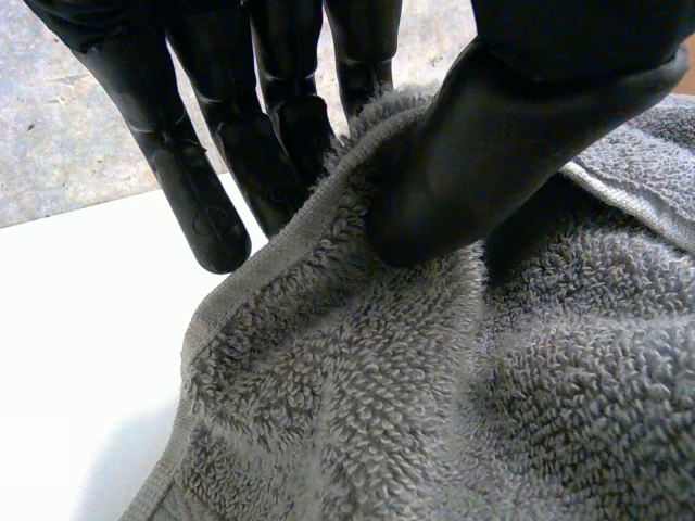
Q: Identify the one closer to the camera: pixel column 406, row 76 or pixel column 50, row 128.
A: Pixel column 50, row 128.
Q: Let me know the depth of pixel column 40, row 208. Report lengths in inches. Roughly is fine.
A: 19 in.
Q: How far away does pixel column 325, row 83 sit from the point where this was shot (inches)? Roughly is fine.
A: 26 in.
